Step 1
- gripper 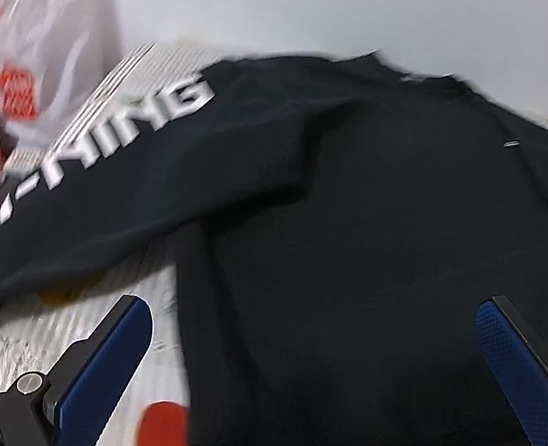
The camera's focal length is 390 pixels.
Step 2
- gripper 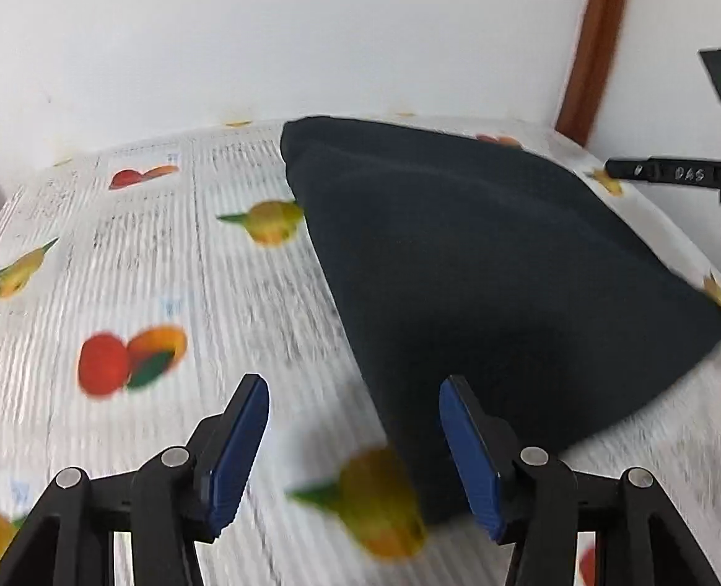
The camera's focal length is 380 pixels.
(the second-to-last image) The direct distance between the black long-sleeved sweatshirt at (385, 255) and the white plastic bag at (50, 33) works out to 567 mm.
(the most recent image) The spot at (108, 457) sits 168 mm from the camera.
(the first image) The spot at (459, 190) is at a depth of 364 mm.
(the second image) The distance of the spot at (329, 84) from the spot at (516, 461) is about 523 mm.
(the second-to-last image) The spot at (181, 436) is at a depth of 191 mm.
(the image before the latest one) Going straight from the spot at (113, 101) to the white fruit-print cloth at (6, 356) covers 330 mm.
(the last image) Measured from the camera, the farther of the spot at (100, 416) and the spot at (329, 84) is the spot at (329, 84).
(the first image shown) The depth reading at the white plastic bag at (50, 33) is 474 mm.
